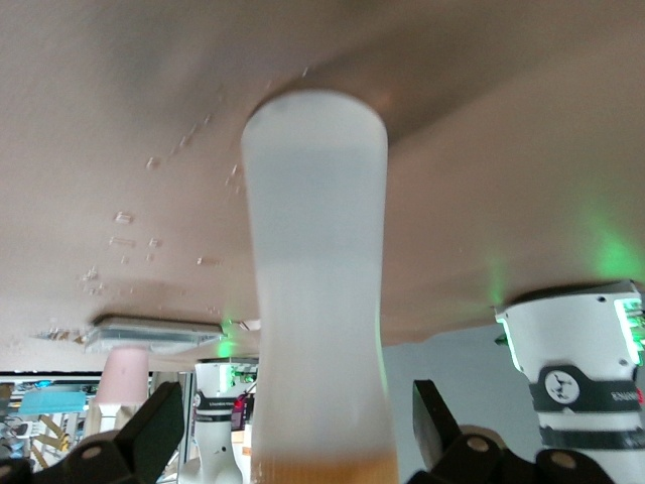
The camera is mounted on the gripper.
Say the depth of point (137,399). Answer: 574 mm
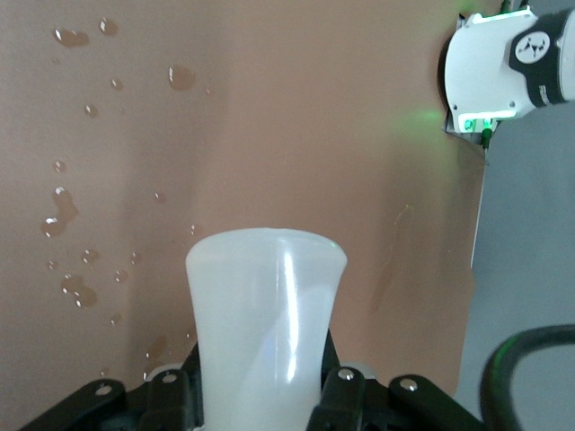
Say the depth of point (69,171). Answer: 237 mm
